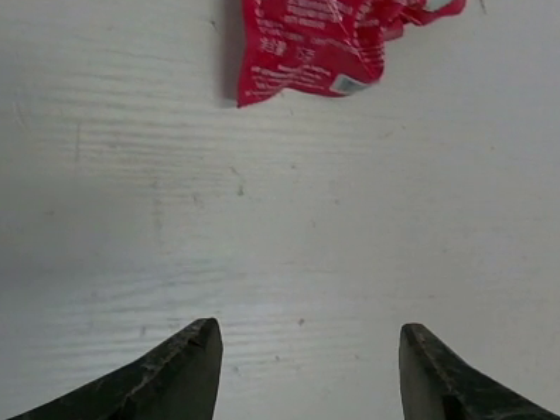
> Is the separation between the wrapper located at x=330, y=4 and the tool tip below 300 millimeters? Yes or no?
Yes
